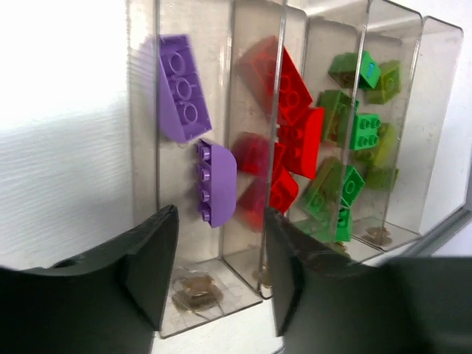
[request] Looking from the camera, should the label 'the purple plastic brick seen at (217, 165) is on the left of the yellow-green lego seen at (387, 88)' be rejected?
[reply] No.
[request] Suppose a bug flipped the camera feed horizontally. Would the purple plastic brick seen at (217, 165) then show up to the left or right of the yellow-green lego seen at (387, 88)?
[reply] Right.
[request] Starting a slow upward pan at the bottom of the picture, which would a viewer see before the other: the purple plastic brick seen at (217, 165) or the yellow-green lego seen at (387, 88)?
[reply] The purple plastic brick.
